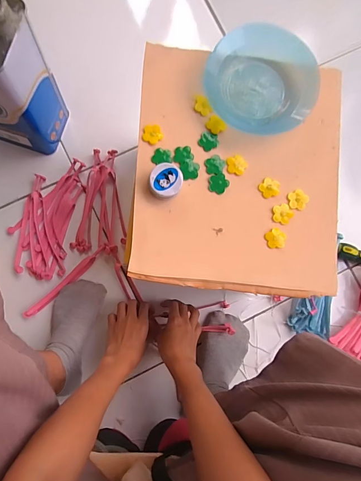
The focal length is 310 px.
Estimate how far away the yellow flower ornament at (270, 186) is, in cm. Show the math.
Edge pixels: (258, 188), (279, 188)
Physical size ≈ 2.6 cm
Size in the image = 279 - 258 = 21 px
Distance from the camera = focal length · physical size / size in the image = 310 · 2.6 / 21 = 38.4 cm
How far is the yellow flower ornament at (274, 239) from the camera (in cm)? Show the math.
Edge pixels: (264, 237), (286, 237)
Physical size ≈ 2.6 cm
Size in the image = 286 - 264 = 22 px
Distance from the camera = focal length · physical size / size in the image = 310 · 2.6 / 22 = 36.6 cm
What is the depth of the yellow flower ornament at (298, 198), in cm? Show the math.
Edge pixels: (286, 198), (309, 198)
Physical size ≈ 2.6 cm
Size in the image = 309 - 286 = 23 px
Distance from the camera = focal length · physical size / size in the image = 310 · 2.6 / 23 = 35.0 cm
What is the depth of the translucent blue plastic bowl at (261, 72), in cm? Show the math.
Edge pixels: (202, 78), (320, 78)
Physical size ≈ 13.6 cm
Size in the image = 320 - 202 = 118 px
Distance from the camera = focal length · physical size / size in the image = 310 · 13.6 / 118 = 35.7 cm
